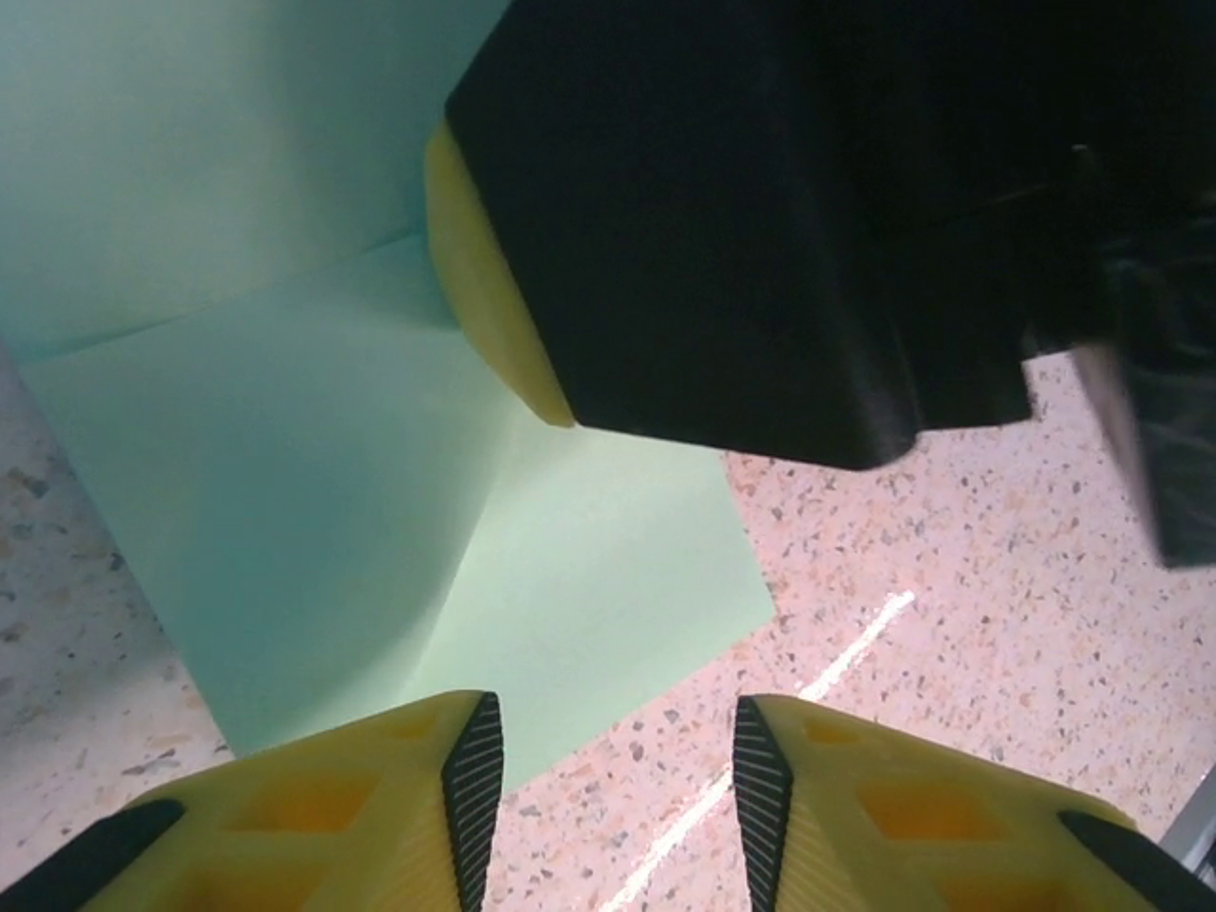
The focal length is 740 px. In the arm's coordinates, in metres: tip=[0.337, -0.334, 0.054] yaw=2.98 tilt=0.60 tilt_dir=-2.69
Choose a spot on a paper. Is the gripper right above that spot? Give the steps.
Paper: at (380, 494)
Spot straight below the gripper: (504, 622)
Error right in the picture ≈ -0.020 m
Error up in the picture ≈ 0.024 m
Picture right, in the arm's axes = (cos(yaw), sin(yaw)) = (cos(2.98), sin(2.98)) = (-0.987, 0.161)
Picture up, in the arm's axes = (-sin(yaw), cos(yaw)) = (-0.161, -0.987)
Move = error right · picture right + error up · picture up = -0.020 · (-0.987, 0.161) + 0.024 · (-0.161, -0.987) = (0.016, -0.027) m
Target = tip + move = (0.337, -0.334) + (0.016, -0.027) = (0.353, -0.361) m
Distance to move = √(0.016² + (-0.027)²) = 0.031 m
Lined up (within 0.02 m)? 0.031 ≥ 0.02, so no
